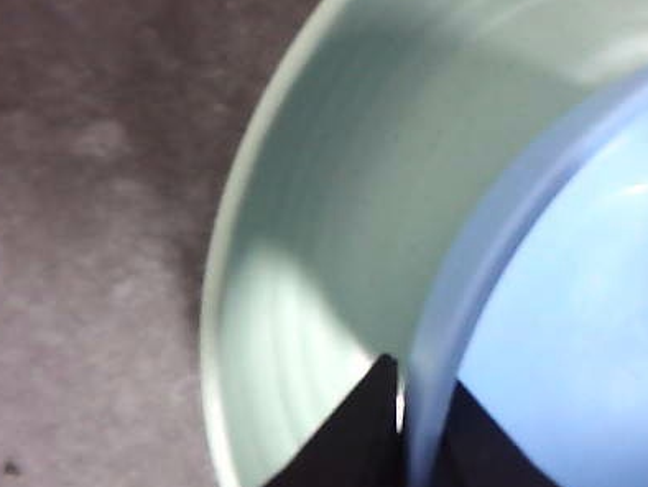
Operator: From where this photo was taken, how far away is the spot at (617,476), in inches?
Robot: 6.4 in
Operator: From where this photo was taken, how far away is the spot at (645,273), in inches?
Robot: 6.4 in
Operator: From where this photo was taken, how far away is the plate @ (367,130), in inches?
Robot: 6.2 in
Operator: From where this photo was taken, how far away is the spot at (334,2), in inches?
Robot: 5.7 in
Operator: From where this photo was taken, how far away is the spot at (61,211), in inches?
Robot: 6.0 in
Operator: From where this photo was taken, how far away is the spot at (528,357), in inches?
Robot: 6.3 in
